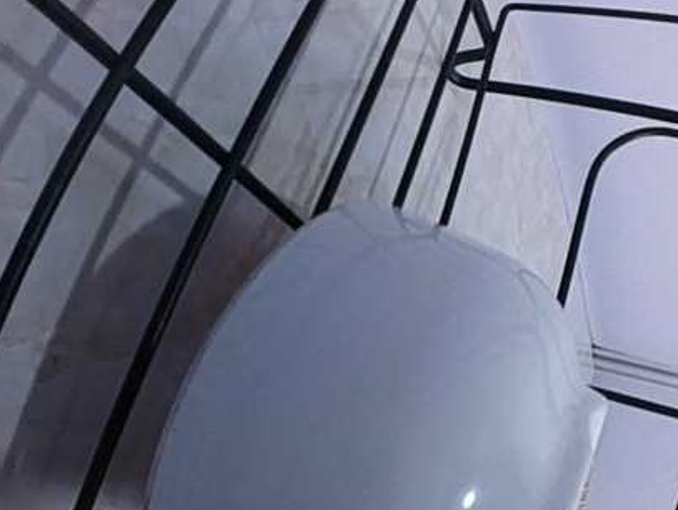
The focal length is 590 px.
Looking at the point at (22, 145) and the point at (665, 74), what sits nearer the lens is the point at (22, 145).
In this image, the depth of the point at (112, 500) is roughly 4.3 inches.
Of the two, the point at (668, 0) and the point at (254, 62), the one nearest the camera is the point at (254, 62).
